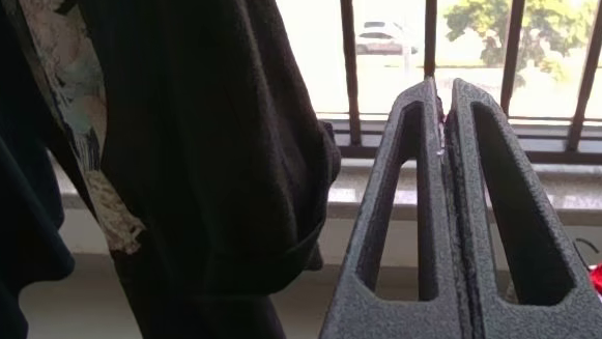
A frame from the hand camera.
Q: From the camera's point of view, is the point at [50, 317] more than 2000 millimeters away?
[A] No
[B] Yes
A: [A]
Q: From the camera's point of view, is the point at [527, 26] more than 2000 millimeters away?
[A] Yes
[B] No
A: [B]
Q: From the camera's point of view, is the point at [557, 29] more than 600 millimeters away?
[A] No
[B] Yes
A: [B]
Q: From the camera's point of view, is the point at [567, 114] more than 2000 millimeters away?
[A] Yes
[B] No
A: [B]
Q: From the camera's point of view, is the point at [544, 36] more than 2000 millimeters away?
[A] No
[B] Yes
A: [A]
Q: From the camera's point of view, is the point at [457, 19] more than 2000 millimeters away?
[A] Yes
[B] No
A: [B]
